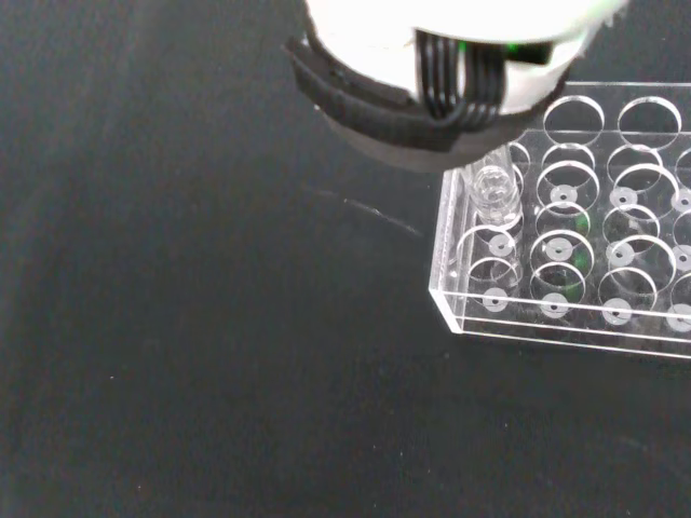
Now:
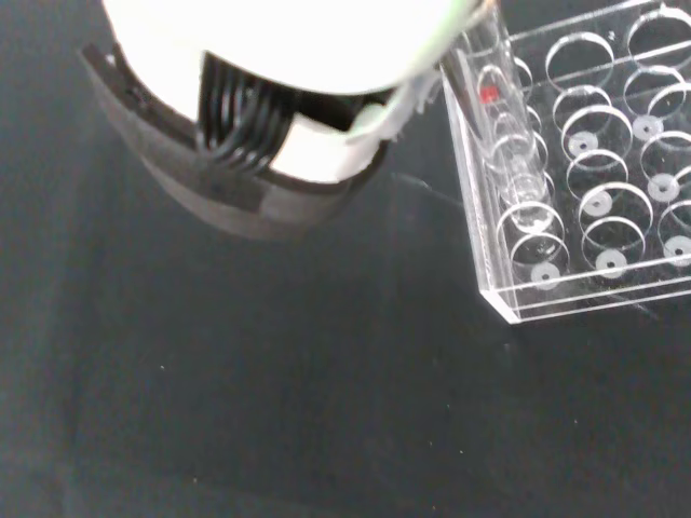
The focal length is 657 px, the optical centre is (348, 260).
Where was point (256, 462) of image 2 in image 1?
[209, 466]
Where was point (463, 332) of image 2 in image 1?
[412, 343]
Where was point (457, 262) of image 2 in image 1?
[408, 279]
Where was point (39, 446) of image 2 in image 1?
out of view
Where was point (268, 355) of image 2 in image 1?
[225, 363]
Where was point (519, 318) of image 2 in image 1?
[462, 329]
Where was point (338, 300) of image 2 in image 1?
[296, 312]
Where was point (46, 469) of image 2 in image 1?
out of view
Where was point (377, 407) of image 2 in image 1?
[329, 413]
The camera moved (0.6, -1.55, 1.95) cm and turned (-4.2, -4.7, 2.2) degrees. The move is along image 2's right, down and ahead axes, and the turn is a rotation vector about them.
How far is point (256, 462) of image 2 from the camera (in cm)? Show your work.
In image 1: (209, 466)
Lens distortion: small
With the camera's turn undone = (209, 466) rotated by (4.2, 4.7, -2.2) degrees = (273, 416)
Shift in y = 416 - 462 = -46 px
Pixels from centre = 416 - 260 = 156 px
Depth = (focal length * move down - pixels from centre * move ahead) / shift = (657 * (-1.55) - 156 * 1.95) / (-46) = (-1018.35 - 304.2) / (-46) = -1322.55 / (-46) = 28.8 cm
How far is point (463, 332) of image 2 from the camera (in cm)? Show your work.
In image 1: (412, 343)
Lens distortion: small
With the camera's turn undone = (412, 343) rotated by (4.2, 4.7, -2.2) degrees = (469, 292)
Shift in y = 292 - 332 = -40 px
Pixels from centre = 292 - 260 = 32 px
Depth = (focal length * move down - pixels from centre * move ahead) / shift = (657 * (-1.55) - 32 * 1.95) / (-40) = (-1018.35 - 62.4) / (-40) = -1080.75 / (-40) = 27.0 cm
